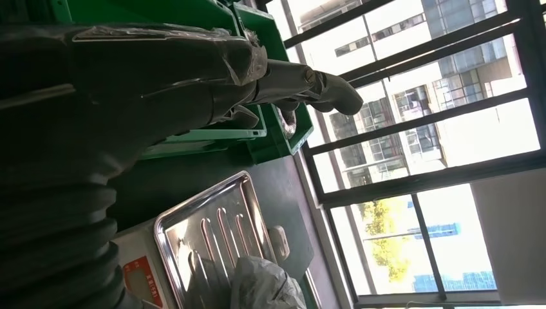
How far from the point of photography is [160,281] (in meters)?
0.299

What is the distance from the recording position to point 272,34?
738 mm
